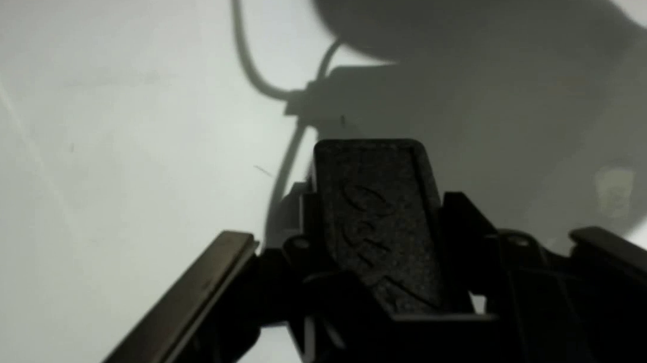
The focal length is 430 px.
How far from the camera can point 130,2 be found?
0.32 m

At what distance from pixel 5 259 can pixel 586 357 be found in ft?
0.77

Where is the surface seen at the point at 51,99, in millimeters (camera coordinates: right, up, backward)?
(-165, 50, -259)

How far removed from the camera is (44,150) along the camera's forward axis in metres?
0.24

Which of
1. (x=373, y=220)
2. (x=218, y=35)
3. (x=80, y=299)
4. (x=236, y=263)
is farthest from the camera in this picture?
(x=218, y=35)

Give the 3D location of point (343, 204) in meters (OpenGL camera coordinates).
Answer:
(0.007, -0.008, -0.161)

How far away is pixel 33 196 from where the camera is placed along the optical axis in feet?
0.73

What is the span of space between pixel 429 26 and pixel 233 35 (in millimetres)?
137

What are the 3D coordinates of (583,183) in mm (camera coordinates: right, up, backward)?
(127, -1, -217)

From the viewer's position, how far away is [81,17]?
30.4 centimetres

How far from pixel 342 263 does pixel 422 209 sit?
3.7 centimetres

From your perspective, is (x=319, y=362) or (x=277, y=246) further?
(x=277, y=246)

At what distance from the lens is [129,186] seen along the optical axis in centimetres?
22.7

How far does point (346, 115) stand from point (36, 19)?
0.768 feet

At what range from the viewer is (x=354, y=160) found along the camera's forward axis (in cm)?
17.3

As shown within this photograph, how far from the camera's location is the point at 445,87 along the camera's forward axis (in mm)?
264

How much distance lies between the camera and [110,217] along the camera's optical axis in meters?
0.22

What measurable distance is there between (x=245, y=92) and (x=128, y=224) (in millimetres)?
107

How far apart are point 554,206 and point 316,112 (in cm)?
13.6

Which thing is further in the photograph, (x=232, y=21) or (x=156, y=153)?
(x=232, y=21)

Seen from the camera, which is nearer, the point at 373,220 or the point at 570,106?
the point at 373,220

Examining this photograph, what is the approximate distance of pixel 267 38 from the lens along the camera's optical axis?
0.997ft

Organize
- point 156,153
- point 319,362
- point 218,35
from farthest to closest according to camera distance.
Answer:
point 218,35
point 156,153
point 319,362
